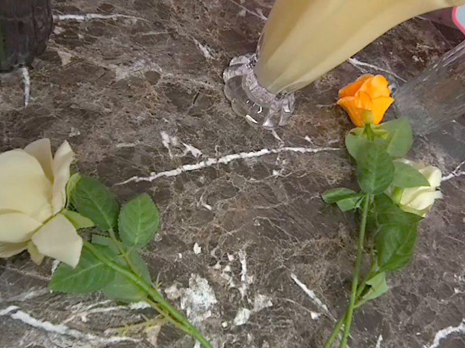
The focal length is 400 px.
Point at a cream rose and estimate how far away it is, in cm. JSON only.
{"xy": [12, 217], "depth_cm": 26.0}
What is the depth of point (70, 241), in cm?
27.0
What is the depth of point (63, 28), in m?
0.385
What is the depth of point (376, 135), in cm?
47.9
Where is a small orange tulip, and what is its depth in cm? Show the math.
Pixel: (365, 100)
Opposite edges: (354, 81), (382, 116)
Size in pixels = sqrt((382 - 354)^2 + (116 - 81)^2) = 45 px
Real size ≈ 5.4 cm
Distance = focal length * real size / size in pixels = 400 * 5.4 / 45 = 48.0 cm
